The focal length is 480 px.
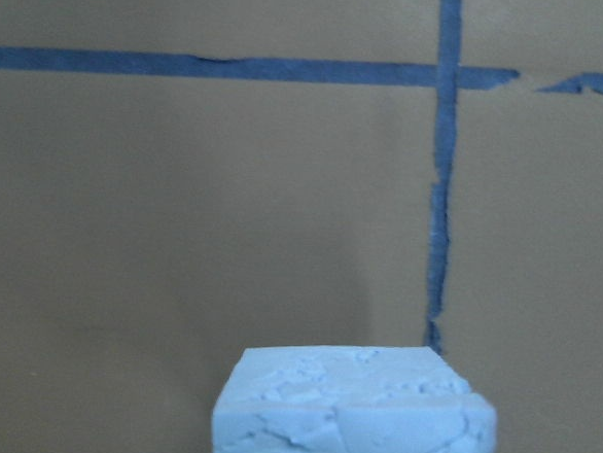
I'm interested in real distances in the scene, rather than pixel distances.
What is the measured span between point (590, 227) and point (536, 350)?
0.059m

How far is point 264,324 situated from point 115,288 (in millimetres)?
66

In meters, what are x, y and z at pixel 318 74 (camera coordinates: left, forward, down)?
(-0.007, 0.207, -0.066)

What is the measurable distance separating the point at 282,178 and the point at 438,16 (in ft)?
0.321

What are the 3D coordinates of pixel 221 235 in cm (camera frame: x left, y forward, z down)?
(3.4, 20.6, 0.4)

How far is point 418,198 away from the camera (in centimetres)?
20.7

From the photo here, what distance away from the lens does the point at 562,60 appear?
20.8cm

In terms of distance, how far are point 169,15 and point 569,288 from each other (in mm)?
210

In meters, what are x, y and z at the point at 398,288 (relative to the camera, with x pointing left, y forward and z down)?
(-0.042, 0.206, 0.027)

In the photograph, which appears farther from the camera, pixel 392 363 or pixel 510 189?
pixel 510 189

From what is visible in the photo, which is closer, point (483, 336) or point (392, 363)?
point (392, 363)

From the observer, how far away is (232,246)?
20.6cm

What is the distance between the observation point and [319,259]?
20.6 cm

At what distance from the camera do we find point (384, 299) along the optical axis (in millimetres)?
206

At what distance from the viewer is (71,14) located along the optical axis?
8.11 inches

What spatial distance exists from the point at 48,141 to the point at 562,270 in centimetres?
22.9

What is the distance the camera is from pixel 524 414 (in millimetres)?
206

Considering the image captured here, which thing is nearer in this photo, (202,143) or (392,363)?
(392,363)

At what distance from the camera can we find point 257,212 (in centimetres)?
20.6

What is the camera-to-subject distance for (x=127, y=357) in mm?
205

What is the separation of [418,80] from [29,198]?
0.175m
